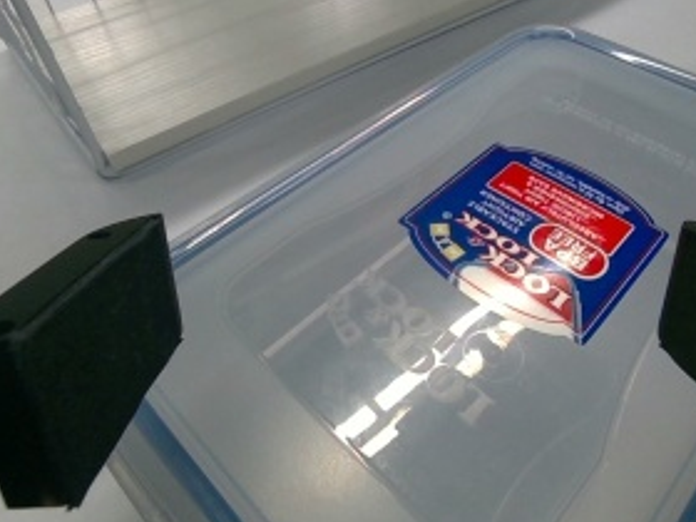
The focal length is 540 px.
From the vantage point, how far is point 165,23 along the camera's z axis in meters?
0.320

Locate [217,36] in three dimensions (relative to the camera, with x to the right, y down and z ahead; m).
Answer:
(-0.073, -0.127, 0.307)

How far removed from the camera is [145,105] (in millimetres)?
267

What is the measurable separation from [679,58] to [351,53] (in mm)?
193

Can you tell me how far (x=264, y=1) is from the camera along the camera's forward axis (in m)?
0.333

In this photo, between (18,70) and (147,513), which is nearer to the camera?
(147,513)

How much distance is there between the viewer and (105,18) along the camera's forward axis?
32.8 centimetres

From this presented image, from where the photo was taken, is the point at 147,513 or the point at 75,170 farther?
the point at 75,170

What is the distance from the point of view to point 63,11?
0.336 meters

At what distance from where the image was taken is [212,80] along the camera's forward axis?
278 mm

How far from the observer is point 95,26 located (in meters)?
0.322

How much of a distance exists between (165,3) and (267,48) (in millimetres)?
90

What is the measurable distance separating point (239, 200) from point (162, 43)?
0.424 ft

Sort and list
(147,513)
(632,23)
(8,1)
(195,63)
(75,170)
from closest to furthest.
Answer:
(147,513)
(8,1)
(75,170)
(195,63)
(632,23)

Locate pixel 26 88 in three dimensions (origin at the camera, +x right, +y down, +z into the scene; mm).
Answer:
(-177, -95, 307)

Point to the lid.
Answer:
[354,205]

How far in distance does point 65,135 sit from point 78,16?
102 millimetres

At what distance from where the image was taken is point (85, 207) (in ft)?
0.795
